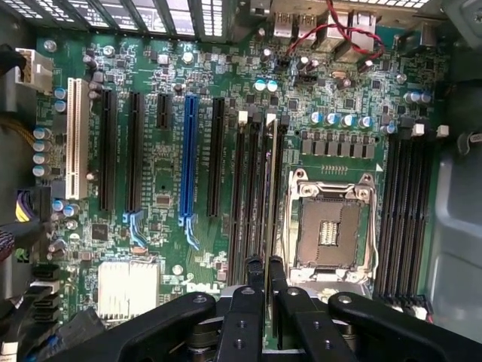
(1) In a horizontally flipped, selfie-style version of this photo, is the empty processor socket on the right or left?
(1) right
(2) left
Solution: 2
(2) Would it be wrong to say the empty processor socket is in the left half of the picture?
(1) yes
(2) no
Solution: 1
